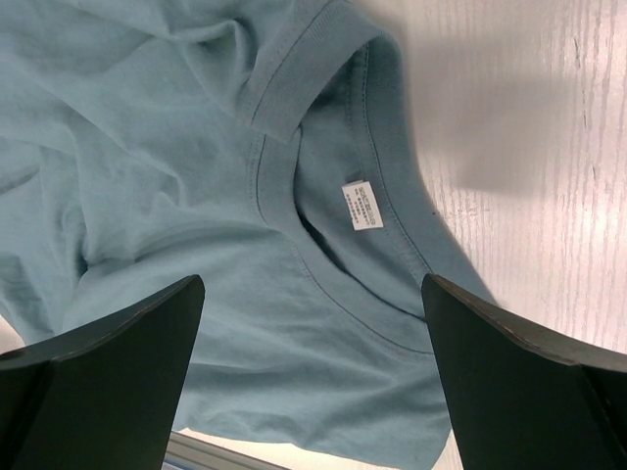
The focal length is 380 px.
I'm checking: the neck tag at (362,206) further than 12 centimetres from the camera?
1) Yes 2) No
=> 1) Yes
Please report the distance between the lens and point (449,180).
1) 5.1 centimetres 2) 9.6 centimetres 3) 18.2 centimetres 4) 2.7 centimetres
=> 3) 18.2 centimetres
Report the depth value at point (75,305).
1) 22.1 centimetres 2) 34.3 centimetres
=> 2) 34.3 centimetres
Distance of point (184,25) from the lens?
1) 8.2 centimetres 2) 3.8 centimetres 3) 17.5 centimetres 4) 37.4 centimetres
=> 3) 17.5 centimetres
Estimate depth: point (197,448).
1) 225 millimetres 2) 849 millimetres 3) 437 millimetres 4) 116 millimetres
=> 3) 437 millimetres
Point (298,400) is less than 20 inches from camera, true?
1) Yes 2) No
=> 1) Yes
